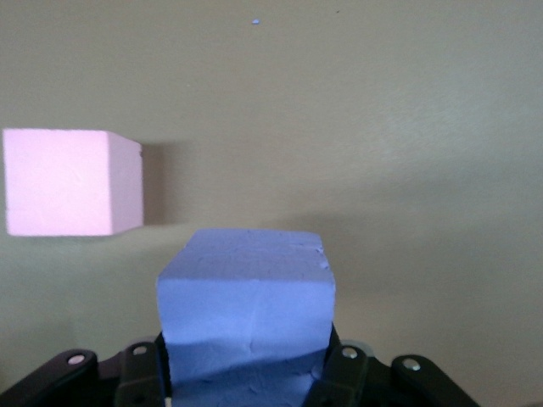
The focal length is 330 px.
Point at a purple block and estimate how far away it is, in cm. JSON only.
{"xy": [246, 296], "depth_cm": 10.7}
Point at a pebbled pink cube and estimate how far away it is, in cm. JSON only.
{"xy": [74, 180], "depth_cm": 19.4}
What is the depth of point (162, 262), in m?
0.26
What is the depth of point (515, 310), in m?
0.27
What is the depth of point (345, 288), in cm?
26.3
